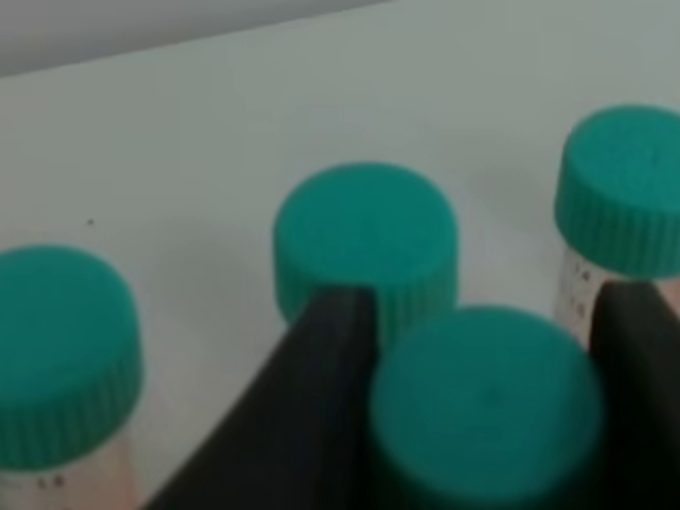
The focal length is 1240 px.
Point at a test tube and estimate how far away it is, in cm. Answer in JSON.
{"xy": [484, 420], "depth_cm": 10.1}
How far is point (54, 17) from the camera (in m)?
0.350
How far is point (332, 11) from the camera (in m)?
0.390
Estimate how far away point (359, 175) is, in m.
0.148
